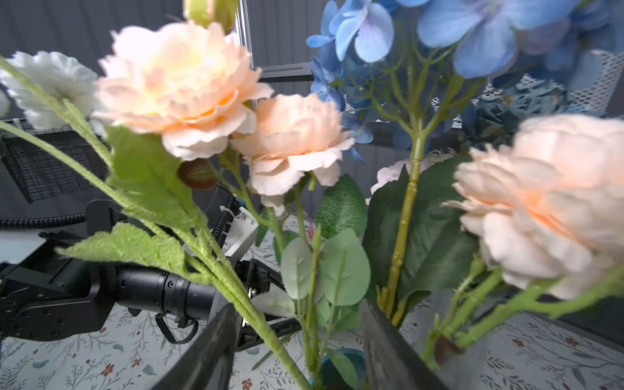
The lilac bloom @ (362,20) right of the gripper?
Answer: Yes
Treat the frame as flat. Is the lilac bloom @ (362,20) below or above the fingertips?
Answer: Above
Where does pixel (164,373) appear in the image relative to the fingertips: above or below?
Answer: Below
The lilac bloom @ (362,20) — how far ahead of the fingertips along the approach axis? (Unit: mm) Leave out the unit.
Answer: 80
